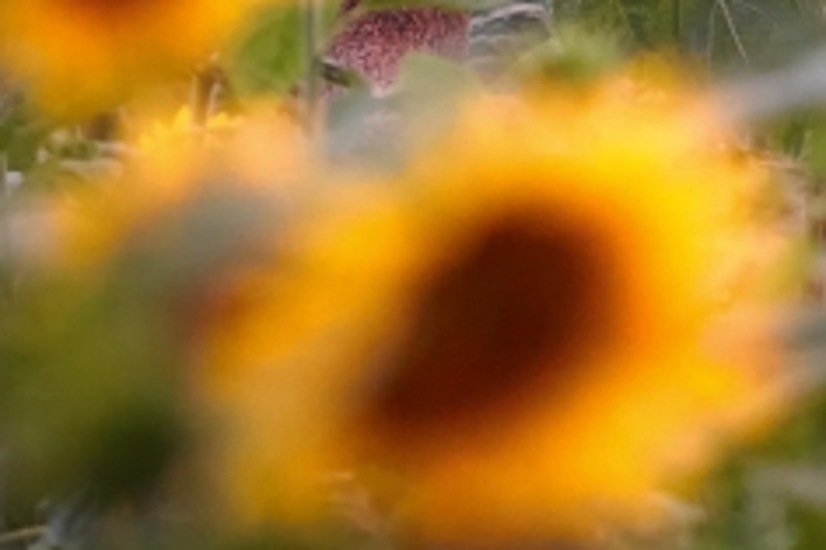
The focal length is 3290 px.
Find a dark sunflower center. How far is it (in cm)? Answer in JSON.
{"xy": [495, 331], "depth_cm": 116.7}
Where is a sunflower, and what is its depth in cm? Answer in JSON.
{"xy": [512, 324], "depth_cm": 116.9}
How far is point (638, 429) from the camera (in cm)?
115.9
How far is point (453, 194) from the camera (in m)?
1.163
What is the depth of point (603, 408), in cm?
116.1
